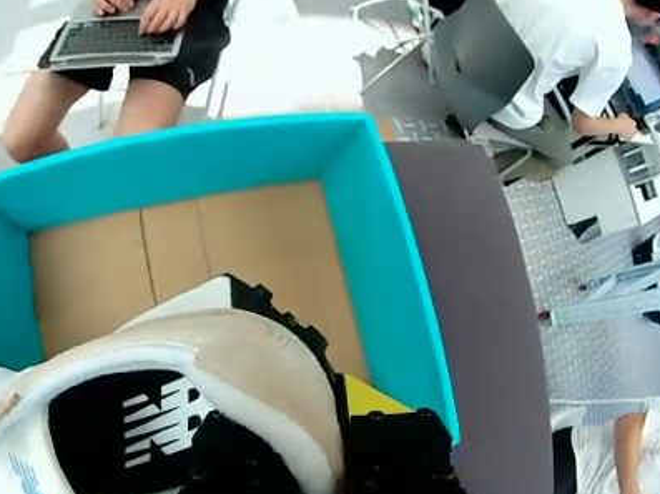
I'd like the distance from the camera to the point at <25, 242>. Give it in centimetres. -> 27.3 cm
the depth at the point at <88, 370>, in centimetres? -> 7.3 cm
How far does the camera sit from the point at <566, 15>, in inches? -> 23.4 in
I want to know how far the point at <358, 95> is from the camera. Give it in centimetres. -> 147.5 cm
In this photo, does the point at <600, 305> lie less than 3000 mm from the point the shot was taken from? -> yep
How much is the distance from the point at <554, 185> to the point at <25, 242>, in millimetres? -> 2343 mm
